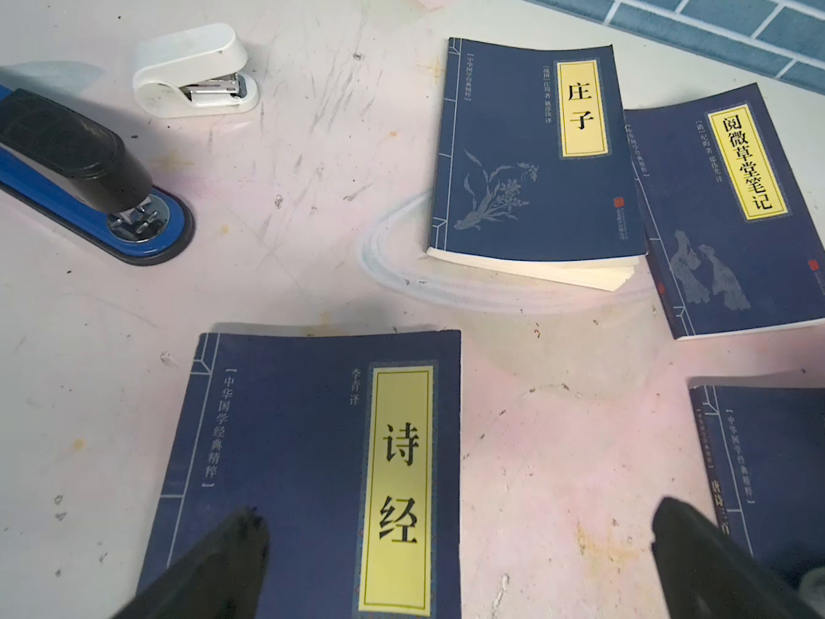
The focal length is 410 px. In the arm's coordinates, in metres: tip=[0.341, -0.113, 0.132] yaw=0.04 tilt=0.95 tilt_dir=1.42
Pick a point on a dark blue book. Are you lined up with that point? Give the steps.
Dark blue book: at (319, 432)
Where the gripper would land if lowered straight down: (406, 504)
Offset right in the picture ≈ -0.039 m
Offset up in the picture ≈ 0.028 m
Picture right, in the arm's axes = (cos(yaw), sin(yaw)) = (cos(0.04), sin(0.04)) = (0.999, 0.040)
Picture up, in the arm's axes = (-sin(yaw), cos(yaw)) = (-0.040, 0.999)
Move = offset right · picture right + offset up · picture up = -0.039 · (0.999, 0.040) + 0.028 · (-0.040, 0.999) = (-0.040, 0.026) m
Target = tip + move = (0.341, -0.113) + (-0.040, 0.026) = (0.301, -0.087) m
Distance to move = √((-0.040)² + 0.026²) = 0.048 m
Lined up (within 0.02 m)? 0.048 ≥ 0.02, so no
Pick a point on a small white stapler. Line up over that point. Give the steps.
Small white stapler: at (187, 79)
Where the gripper would land if lowered straight down: (406, 504)
Offset right in the picture ≈ -0.135 m
Offset up in the picture ≈ 0.205 m
Picture right, in the arm's axes = (cos(yaw), sin(yaw)) = (cos(0.04), sin(0.04)) = (0.999, 0.040)
Picture up, in the arm's axes = (-sin(yaw), cos(yaw)) = (-0.040, 0.999)
Move = offset right · picture right + offset up · picture up = -0.135 · (0.999, 0.040) + 0.205 · (-0.040, 0.999) = (-0.143, 0.199) m
Target = tip + move = (0.341, -0.113) + (-0.143, 0.199) = (0.198, 0.086) m
Distance to move = √((-0.143)² + 0.199²) = 0.245 m
Lined up to begin with (within 0.02 m)? 0.245 ≥ 0.02, so no
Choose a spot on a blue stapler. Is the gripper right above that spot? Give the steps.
Blue stapler: at (36, 148)
Where the gripper would land if lowered straight down: (406, 504)
Offset right in the picture ≈ -0.164 m
Offset up in the picture ≈ 0.126 m
Picture right, in the arm's axes = (cos(yaw), sin(yaw)) = (cos(0.04), sin(0.04)) = (0.999, 0.040)
Picture up, in the arm's axes = (-sin(yaw), cos(yaw)) = (-0.040, 0.999)
Move = offset right · picture right + offset up · picture up = -0.164 · (0.999, 0.040) + 0.126 · (-0.040, 0.999) = (-0.169, 0.119) m
Target = tip + move = (0.341, -0.113) + (-0.169, 0.119) = (0.172, 0.006) m
Distance to move = √((-0.169)² + 0.119²) = 0.207 m
Lined up (within 0.02 m)? 0.207 ≥ 0.02, so no
